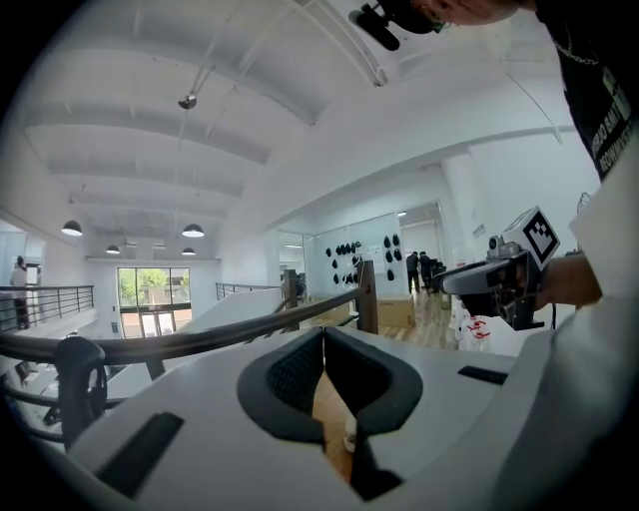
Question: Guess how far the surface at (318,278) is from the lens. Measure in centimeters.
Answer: approx. 437.4cm

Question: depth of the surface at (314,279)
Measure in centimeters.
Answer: approx. 425.8cm

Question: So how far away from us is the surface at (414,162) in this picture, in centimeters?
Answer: approx. 120.7cm

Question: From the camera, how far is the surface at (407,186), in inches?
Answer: approx. 113.5in

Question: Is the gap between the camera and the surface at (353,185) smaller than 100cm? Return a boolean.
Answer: false

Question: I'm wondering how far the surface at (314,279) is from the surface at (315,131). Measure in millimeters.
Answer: approx. 3517mm

